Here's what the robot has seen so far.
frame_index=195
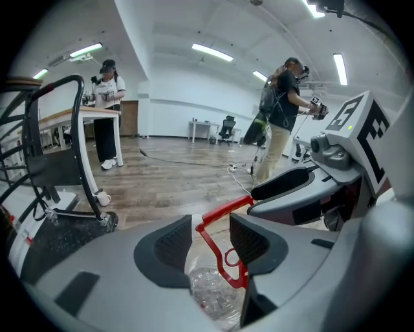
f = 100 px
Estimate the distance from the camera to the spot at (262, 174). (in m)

1.01m

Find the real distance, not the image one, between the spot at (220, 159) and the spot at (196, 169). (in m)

0.78m

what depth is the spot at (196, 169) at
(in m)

1.42m

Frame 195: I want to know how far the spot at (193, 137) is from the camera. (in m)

3.31m

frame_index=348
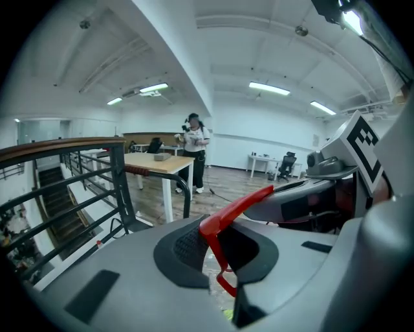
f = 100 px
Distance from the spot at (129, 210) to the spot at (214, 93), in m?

4.43m

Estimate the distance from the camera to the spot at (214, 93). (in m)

3.42m

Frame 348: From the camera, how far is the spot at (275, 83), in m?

2.25m

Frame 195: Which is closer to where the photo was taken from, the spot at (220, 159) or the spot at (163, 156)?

the spot at (163, 156)

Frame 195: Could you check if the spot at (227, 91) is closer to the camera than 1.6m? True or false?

false

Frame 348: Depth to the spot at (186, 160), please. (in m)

1.39m

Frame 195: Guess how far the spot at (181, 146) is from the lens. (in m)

2.59m

